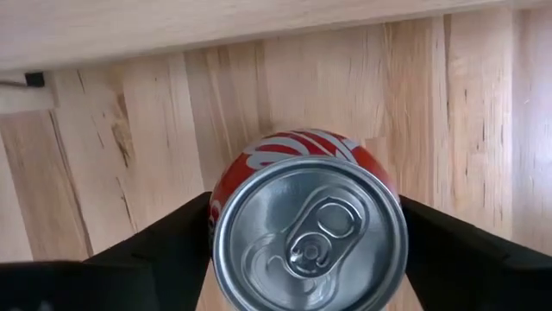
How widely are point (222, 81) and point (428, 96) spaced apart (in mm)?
141

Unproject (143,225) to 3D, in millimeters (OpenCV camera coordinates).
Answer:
(-99, 50, 199)

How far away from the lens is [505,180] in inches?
7.87

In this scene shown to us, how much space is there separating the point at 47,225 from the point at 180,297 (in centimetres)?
18.8

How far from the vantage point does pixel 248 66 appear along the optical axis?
7.33 inches

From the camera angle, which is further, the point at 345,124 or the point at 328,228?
the point at 345,124

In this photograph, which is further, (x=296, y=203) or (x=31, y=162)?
(x=31, y=162)

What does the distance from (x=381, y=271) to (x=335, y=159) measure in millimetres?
36

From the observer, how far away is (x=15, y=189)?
19.3 cm

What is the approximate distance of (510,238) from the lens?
0.206 meters

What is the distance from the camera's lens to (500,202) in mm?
202

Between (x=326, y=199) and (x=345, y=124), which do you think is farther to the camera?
(x=345, y=124)

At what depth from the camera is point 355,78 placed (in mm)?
189

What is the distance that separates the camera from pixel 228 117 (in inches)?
7.50

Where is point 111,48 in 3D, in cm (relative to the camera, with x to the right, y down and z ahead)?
(-8.6, -5.4, 14.1)

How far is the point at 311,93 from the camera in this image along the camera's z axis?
19.0 centimetres

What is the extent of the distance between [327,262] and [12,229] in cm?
23.7

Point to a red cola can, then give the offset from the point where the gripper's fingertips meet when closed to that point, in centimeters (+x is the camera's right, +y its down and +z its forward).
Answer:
(308, 226), offset (-0.3, 0.1, -3.1)
